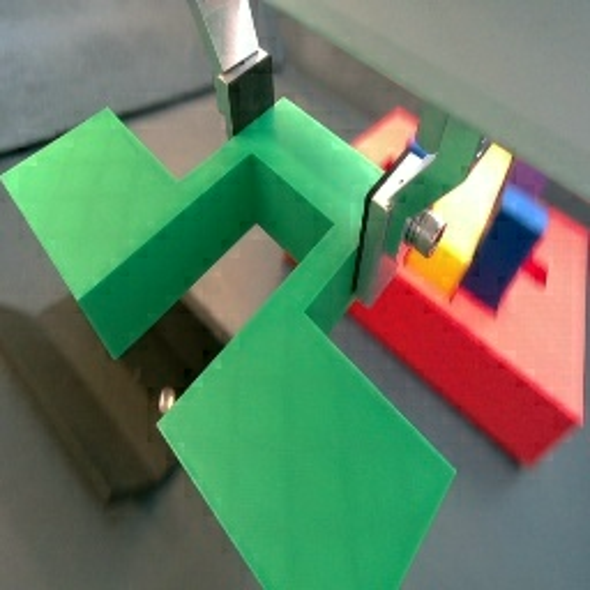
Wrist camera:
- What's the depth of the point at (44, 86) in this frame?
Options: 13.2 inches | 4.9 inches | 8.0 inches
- 13.2 inches
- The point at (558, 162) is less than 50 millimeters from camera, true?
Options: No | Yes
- No
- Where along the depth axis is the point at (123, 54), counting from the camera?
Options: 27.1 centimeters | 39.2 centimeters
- 39.2 centimeters
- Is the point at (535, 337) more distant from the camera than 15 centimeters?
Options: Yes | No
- Yes
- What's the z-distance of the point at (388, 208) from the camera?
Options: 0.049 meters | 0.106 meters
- 0.106 meters
